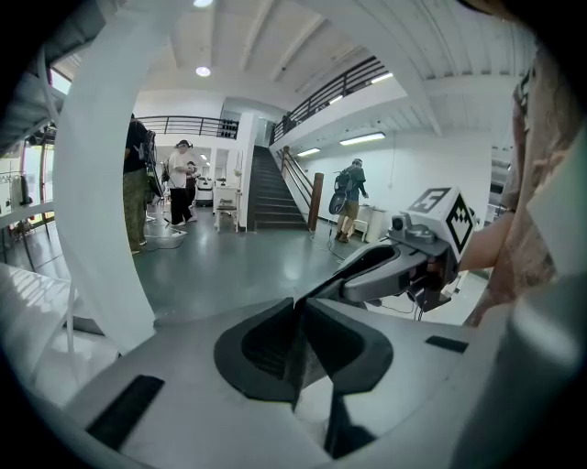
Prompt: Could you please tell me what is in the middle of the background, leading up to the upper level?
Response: A dark staircase

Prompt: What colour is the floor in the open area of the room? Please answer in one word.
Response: Grey

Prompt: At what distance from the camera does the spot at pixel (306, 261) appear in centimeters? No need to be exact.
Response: 161

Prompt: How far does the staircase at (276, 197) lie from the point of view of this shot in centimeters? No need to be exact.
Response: 339

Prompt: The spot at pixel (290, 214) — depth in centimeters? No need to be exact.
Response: 314

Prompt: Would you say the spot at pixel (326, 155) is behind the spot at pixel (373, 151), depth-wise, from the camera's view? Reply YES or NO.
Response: YES.

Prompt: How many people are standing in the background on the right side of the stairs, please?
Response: There is one person standing there.

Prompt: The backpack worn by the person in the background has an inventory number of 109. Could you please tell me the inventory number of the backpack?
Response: Inventory number 109

